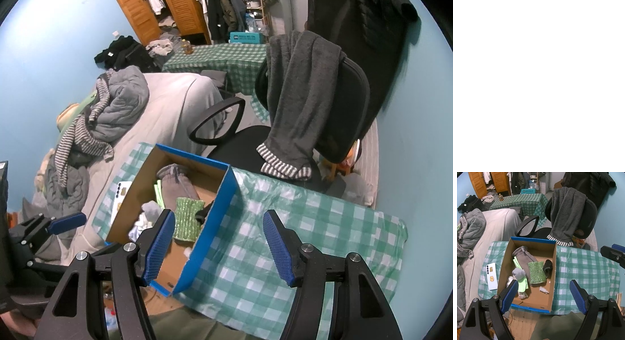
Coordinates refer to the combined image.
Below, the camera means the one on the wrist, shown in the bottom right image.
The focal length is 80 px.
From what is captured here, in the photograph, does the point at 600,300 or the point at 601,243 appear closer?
the point at 600,300

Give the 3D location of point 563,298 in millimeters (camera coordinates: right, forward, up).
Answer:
(115, 356, -216)

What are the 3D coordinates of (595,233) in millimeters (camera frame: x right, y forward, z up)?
(723, 836, 303)

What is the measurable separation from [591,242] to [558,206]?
717 millimetres

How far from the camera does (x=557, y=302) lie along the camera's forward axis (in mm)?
349

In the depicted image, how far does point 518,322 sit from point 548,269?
3.606 ft

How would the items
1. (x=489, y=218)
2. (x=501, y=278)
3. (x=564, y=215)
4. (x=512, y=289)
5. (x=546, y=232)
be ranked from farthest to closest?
(x=489, y=218)
(x=546, y=232)
(x=564, y=215)
(x=501, y=278)
(x=512, y=289)

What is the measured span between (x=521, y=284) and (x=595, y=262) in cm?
46.5

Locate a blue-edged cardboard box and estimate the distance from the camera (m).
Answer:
(554, 262), 0.335 m

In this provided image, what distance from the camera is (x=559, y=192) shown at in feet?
1.543

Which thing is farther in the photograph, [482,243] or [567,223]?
[482,243]

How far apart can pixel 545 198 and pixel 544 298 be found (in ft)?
6.072

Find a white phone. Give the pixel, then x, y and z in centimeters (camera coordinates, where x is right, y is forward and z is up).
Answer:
(492, 276), at (-29.1, 39.6, -11.7)

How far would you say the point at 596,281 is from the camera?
378mm

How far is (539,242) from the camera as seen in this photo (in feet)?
1.219

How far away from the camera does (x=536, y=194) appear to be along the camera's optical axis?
1.340 metres

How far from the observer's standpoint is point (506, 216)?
0.953m

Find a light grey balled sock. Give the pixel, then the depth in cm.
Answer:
(518,273), 32.1 cm

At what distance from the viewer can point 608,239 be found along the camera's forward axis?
0.570 meters

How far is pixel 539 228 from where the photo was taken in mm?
1408

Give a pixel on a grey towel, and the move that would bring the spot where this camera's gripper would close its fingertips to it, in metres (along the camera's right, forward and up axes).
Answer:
[565, 214], offset (0.193, 0.450, 0.387)

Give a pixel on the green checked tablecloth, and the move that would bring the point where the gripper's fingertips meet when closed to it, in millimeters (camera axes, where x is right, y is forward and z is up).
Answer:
[585,267], offset (261, 285, -29)

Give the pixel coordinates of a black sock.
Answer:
(548, 267)
